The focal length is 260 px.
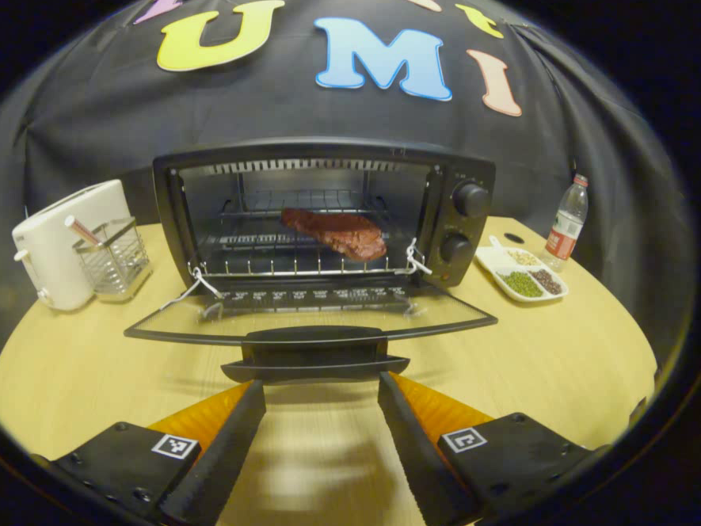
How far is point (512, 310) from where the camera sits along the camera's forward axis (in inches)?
12.90

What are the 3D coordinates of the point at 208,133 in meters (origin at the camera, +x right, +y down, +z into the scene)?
(-0.309, -0.344, 0.441)

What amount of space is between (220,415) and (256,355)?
57 millimetres

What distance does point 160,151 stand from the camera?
420 mm

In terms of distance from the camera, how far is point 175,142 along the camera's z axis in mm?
423

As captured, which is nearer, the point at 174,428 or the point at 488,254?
the point at 174,428

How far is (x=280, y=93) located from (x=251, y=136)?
14.0cm

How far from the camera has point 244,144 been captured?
18.4 centimetres

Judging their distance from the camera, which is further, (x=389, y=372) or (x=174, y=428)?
(x=389, y=372)

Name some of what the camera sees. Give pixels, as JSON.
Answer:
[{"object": "electric oven", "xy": [321, 215]}, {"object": "wire utensil holder", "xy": [113, 257]}, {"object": "white toaster", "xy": [63, 243]}, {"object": "wire rack", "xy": [297, 263]}, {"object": "round wooden table", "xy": [558, 358]}, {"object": "water bottle", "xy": [566, 223]}]

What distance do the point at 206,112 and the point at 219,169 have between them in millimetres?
415

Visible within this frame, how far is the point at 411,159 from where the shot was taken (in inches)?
8.71

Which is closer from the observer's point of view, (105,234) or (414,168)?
(414,168)

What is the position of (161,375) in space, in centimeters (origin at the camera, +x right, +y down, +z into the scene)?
(-19.3, 13.6, 18.6)

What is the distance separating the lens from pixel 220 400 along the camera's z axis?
0.100 m

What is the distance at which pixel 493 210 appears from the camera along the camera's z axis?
69.6 centimetres

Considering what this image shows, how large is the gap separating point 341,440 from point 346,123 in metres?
0.640

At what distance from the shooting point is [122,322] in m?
0.233
